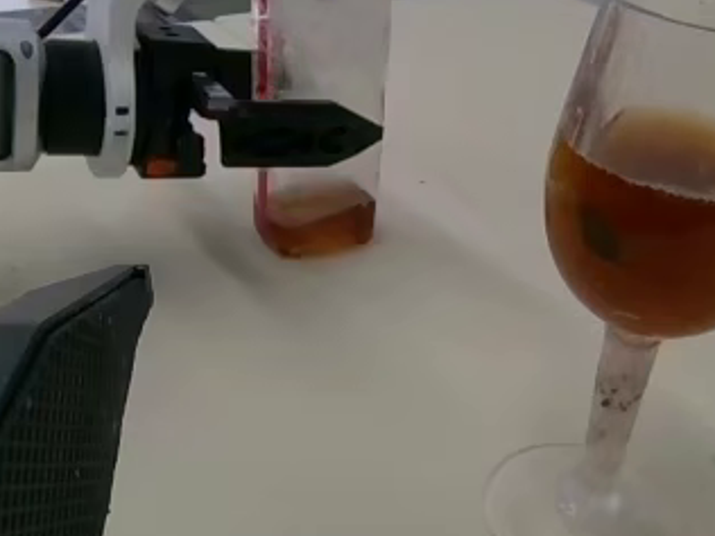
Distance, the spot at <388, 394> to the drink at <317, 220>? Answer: As the crow flies, the spot at <388, 394> to the drink at <317, 220> is 105 millimeters.
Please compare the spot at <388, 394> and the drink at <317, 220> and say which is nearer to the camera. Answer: Comparing the spot at <388, 394> and the drink at <317, 220>, the smaller distance from the camera belongs to the spot at <388, 394>.
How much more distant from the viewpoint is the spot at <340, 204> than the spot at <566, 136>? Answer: The difference in camera distance, the spot at <340, 204> minus the spot at <566, 136>, is 184 millimeters.
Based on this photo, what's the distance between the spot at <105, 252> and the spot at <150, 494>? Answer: In the real scene, the spot at <105, 252> and the spot at <150, 494> are separated by 164 millimeters, point to point.
